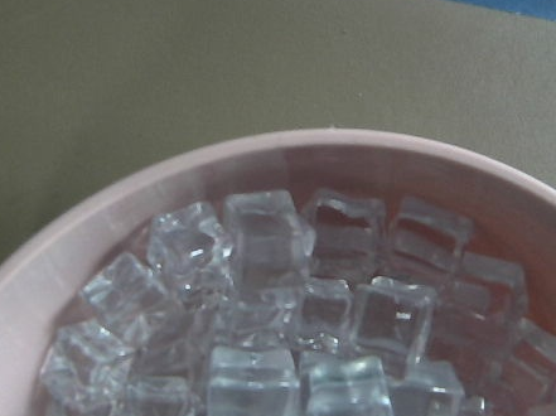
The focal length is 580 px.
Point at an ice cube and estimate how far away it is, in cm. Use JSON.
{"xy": [348, 225], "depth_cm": 18.0}
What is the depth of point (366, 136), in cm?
12.9
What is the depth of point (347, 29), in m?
0.230
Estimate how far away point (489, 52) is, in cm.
23.4
